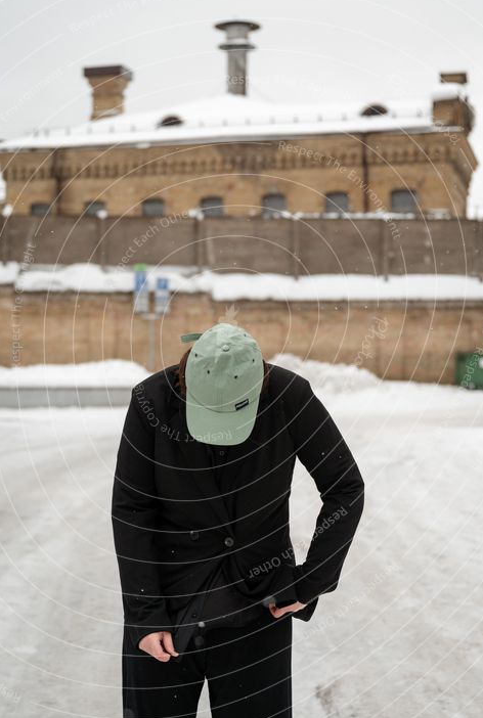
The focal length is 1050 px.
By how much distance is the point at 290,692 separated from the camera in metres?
3.55

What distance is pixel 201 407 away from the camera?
330 centimetres

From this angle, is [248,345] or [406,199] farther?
[406,199]

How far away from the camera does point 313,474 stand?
3474 mm

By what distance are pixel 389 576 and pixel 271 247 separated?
78.7ft

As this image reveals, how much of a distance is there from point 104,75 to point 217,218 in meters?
14.4

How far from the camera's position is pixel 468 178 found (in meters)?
35.6

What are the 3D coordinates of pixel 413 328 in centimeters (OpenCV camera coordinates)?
(487, -85, 2974)

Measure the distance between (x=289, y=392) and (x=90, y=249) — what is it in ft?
93.1

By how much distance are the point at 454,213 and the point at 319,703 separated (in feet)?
98.3

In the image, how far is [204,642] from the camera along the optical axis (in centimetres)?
341

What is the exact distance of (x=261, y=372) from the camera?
131 inches

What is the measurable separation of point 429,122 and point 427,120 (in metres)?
0.29

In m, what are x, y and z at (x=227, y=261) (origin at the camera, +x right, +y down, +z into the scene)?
(-0.39, -2.76, 29.63)

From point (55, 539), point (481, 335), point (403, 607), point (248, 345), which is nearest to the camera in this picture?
point (248, 345)

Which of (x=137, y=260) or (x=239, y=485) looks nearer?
(x=239, y=485)

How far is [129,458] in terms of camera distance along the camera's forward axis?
3.35m

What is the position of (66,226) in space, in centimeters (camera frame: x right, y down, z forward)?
(-513, -387, 3059)

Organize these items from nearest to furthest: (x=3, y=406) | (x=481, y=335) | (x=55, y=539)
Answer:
(x=55, y=539) → (x=3, y=406) → (x=481, y=335)

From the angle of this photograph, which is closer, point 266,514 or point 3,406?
point 266,514

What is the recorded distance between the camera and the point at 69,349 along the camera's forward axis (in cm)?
2910

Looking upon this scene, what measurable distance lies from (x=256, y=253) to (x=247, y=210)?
19.1 ft

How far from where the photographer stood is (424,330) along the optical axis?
29.5 meters
